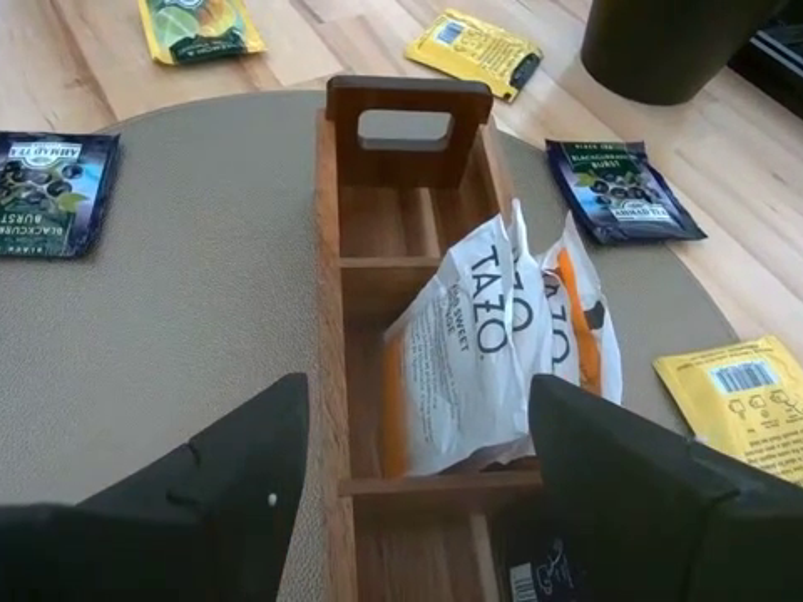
Which edge of the photo, right or left, is the dark packet @ x=32, y=199 farther from?
right
Is the dark packet @ x=32, y=199 neither left of the centre nor in the exact middle of the photo?
no
